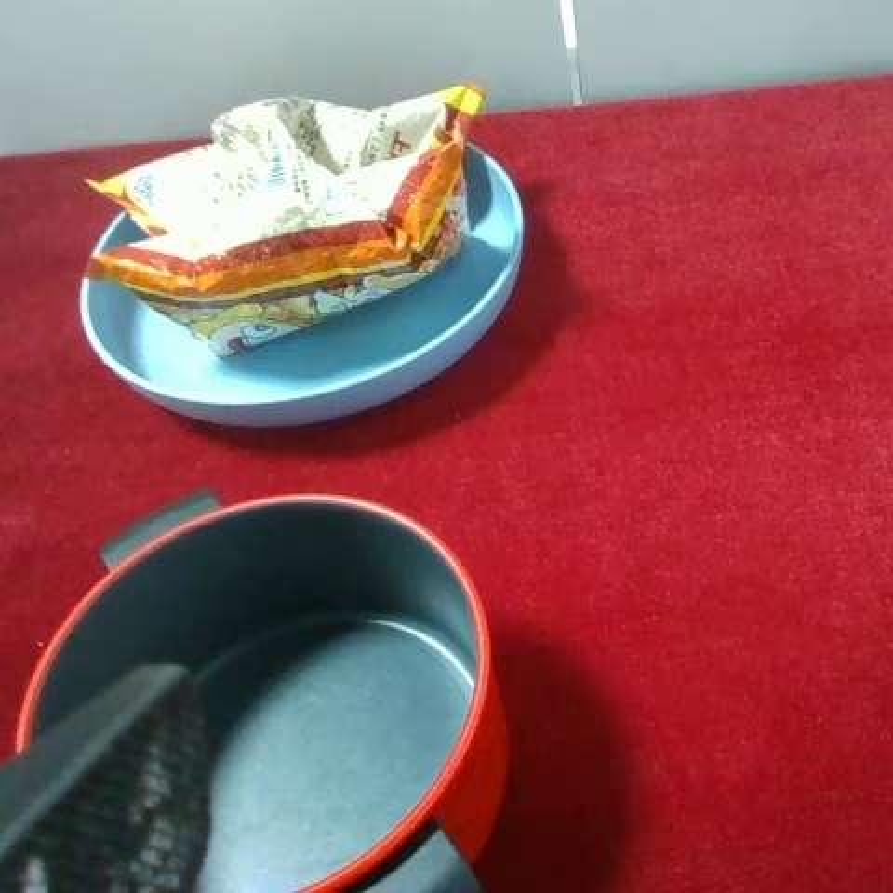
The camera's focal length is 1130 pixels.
- Left or right of the claw is the plate at x=317, y=373?
- Left
- Give the lateral move that would center the gripper on the packet at x=296, y=205. Give it in centimeters.
- Left by 11.9 cm
- Along the gripper's pointing direction, would the plate at x=317, y=373 lie beyond a 30 cm advance? Answer yes or no.
- Yes
- Suppose you drive the end effector forward by 80 cm. Would you still come up short of the packet at x=296, y=205? Answer yes or no.
- No
